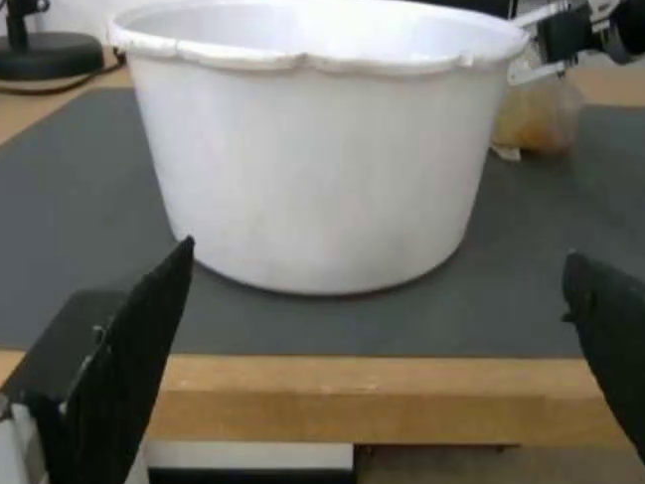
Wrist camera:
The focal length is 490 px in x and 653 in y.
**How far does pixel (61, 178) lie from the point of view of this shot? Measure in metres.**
~0.364 metres

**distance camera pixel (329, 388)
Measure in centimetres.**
~20.5 centimetres

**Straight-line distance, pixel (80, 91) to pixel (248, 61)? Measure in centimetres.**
~46.8 centimetres

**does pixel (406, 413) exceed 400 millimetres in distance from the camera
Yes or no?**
No

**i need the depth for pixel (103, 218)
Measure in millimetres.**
~315 millimetres

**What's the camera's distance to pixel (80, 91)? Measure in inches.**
~22.9 inches

